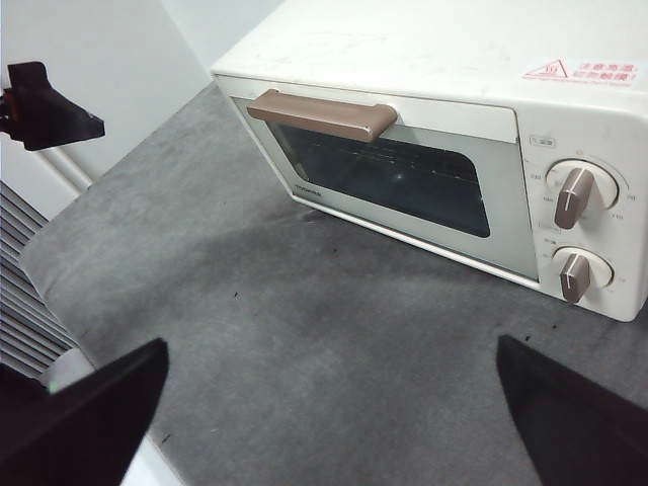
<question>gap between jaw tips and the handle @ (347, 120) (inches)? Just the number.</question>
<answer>8.3</answer>
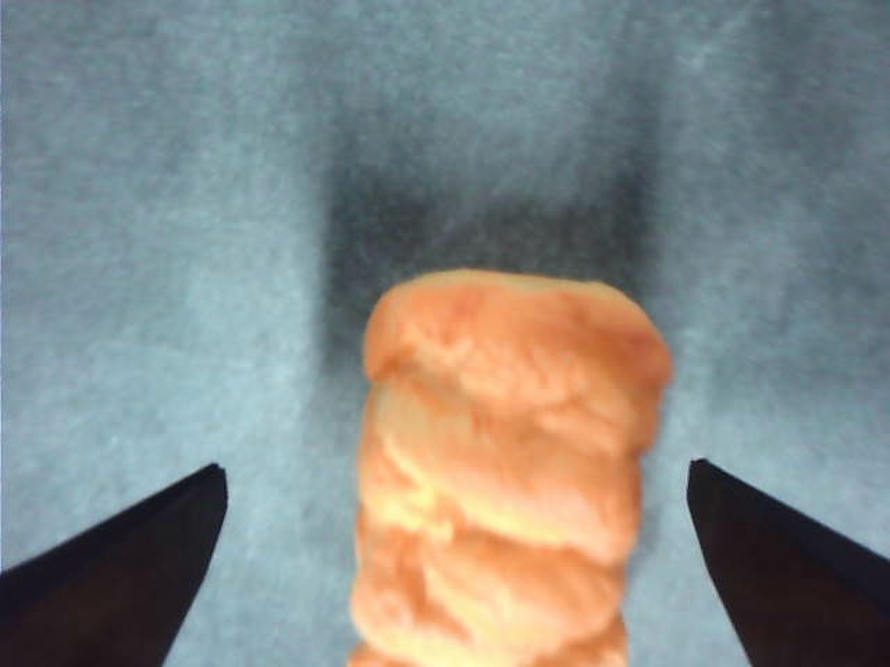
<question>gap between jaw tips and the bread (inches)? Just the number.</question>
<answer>0.9</answer>
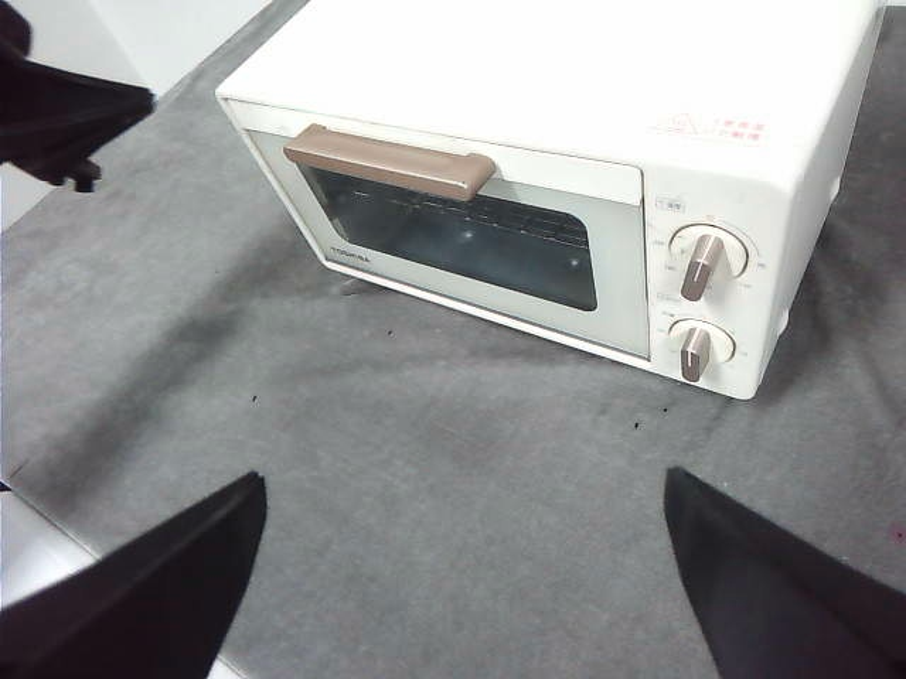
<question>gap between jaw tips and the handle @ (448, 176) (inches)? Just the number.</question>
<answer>9.5</answer>
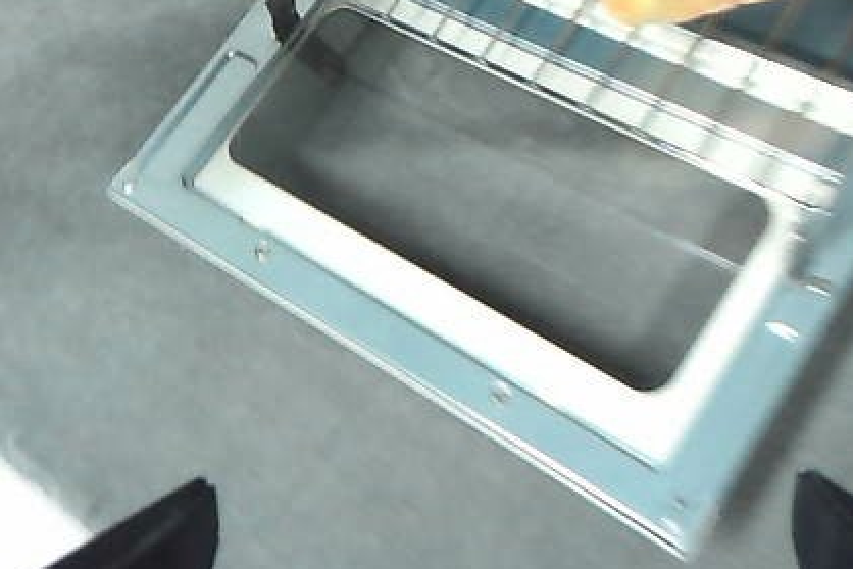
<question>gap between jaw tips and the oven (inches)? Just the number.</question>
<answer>11.2</answer>
